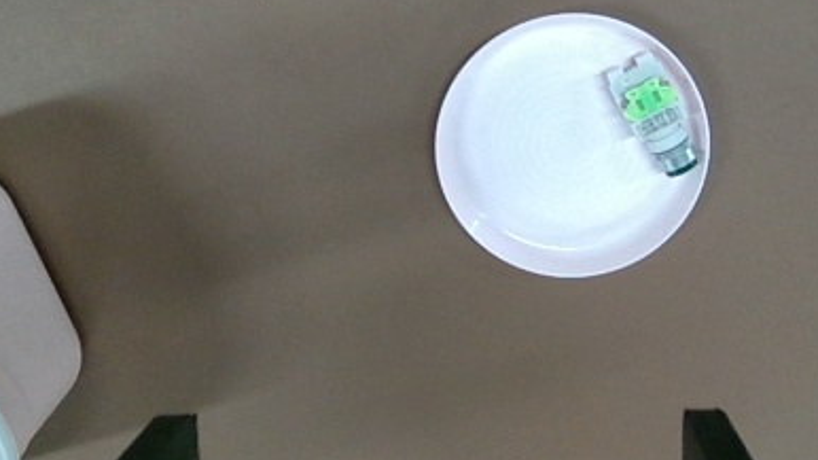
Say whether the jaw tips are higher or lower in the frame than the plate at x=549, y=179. lower
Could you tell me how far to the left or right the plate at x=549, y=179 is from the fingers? 52 millimetres to the right
